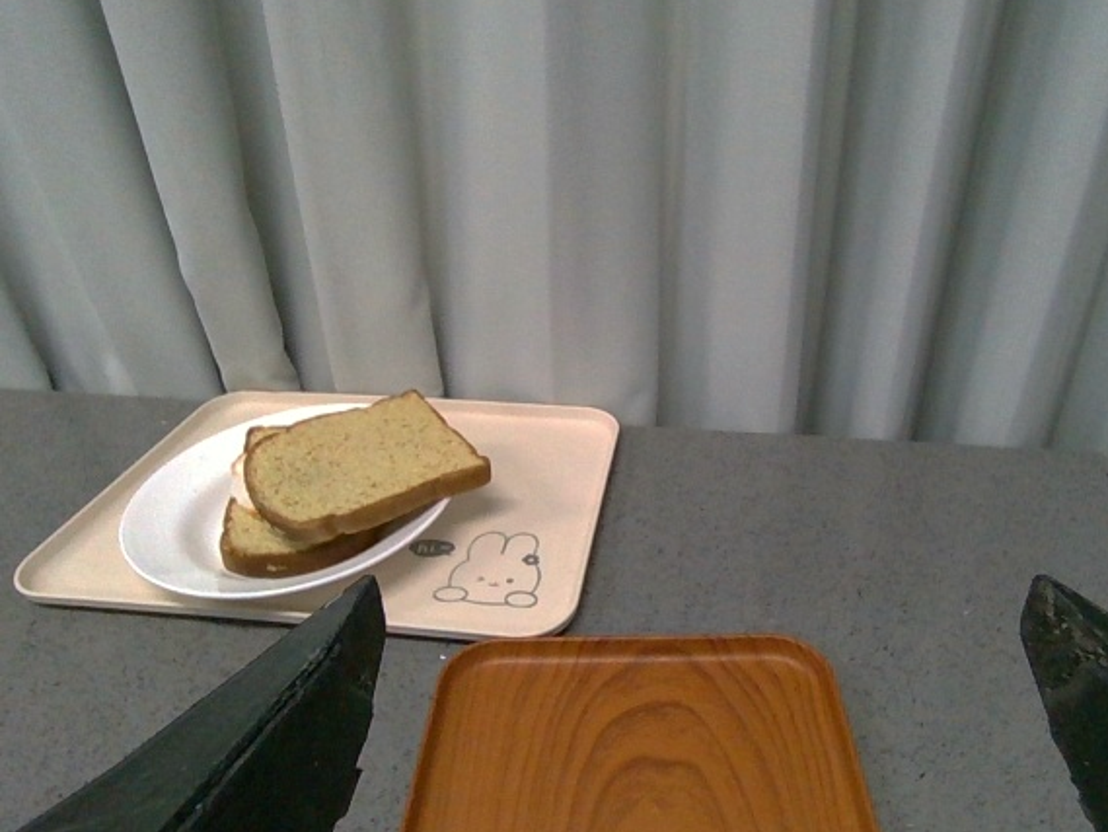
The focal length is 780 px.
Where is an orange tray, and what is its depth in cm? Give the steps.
Pixel: (698, 753)
Opposite edges: (421, 756), (855, 756)
Span in pixels = 855 − 421 = 434 px
Physical span ≈ 22.5 cm
Distance = focal length × physical span / span in pixels = 780 × 22.5 / 434 = 40.4 cm
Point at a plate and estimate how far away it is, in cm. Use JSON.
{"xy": [170, 523], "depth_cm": 56.9}
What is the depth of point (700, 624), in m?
0.490
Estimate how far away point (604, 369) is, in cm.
68.1
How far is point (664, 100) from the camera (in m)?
0.571
